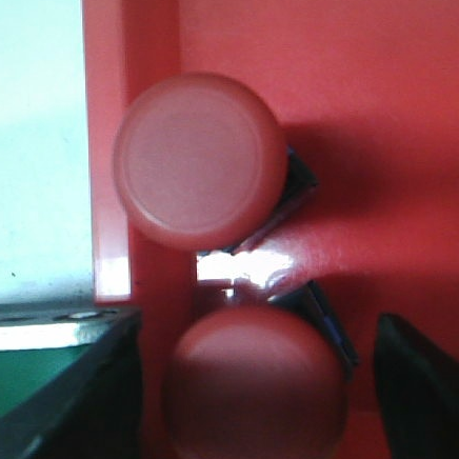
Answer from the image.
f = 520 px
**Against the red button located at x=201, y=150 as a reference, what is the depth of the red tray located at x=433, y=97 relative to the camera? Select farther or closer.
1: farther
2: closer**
1

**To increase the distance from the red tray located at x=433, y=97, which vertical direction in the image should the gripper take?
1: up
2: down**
2

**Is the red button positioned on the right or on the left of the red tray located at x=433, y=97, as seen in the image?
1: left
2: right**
1

